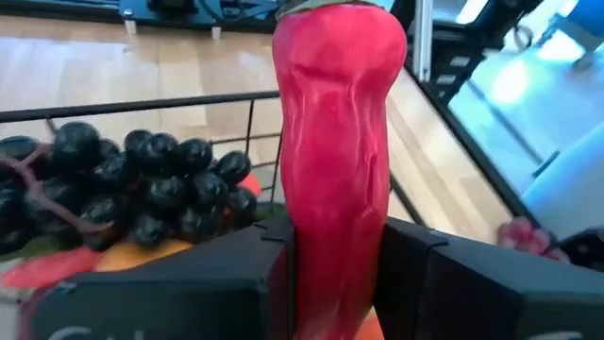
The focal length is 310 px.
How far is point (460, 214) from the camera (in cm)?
35.2
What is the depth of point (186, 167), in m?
0.156
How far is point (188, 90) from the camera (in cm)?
36.2
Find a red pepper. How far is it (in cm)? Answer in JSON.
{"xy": [338, 161], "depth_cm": 7.7}
